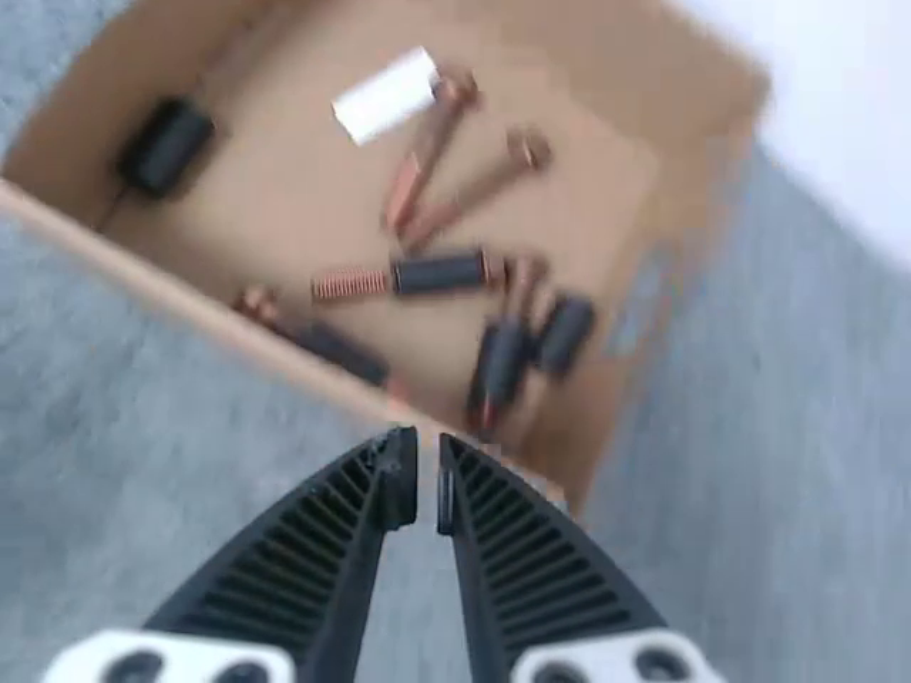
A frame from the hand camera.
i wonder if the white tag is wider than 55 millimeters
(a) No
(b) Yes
(a) No
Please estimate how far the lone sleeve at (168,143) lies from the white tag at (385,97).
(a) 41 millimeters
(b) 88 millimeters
(b) 88 millimeters
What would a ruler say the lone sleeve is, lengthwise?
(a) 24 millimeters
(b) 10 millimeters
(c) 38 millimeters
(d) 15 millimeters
(c) 38 millimeters
